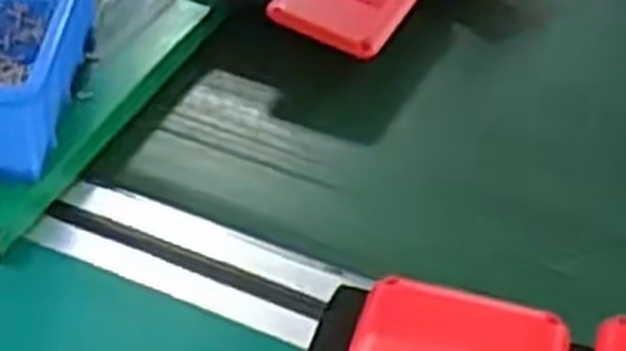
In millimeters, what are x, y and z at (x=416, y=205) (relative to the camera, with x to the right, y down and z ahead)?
(48, 14, 480)

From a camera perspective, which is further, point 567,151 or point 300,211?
point 567,151

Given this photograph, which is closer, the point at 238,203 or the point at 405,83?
the point at 238,203

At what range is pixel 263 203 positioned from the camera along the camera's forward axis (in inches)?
18.67

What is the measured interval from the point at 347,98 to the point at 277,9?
5.8 centimetres

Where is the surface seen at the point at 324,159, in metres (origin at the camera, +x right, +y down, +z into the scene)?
(0.006, -0.008, 0.496)

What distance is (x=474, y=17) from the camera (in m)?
0.58

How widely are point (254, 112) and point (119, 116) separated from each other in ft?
0.22

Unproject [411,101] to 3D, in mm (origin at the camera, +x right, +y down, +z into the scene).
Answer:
(51, -38, 528)

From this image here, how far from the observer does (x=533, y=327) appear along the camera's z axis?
12.09 inches

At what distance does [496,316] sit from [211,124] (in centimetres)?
23.3

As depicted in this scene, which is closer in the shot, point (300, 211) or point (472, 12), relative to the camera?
point (300, 211)

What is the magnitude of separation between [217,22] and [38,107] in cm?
14.0

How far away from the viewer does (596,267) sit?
1.544 feet

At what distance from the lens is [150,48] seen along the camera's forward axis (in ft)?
1.67

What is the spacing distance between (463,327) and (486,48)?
0.958 ft

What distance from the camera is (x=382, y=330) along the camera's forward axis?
30.7 centimetres

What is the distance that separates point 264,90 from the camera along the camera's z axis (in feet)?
1.75

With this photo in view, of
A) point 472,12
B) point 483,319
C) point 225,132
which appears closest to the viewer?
point 483,319

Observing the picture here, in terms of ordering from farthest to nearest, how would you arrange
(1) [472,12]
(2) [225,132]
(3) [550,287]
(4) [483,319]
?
(1) [472,12], (2) [225,132], (3) [550,287], (4) [483,319]

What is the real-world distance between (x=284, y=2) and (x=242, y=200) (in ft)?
0.37

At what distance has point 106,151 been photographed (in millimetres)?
482

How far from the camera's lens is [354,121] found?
1.697 ft
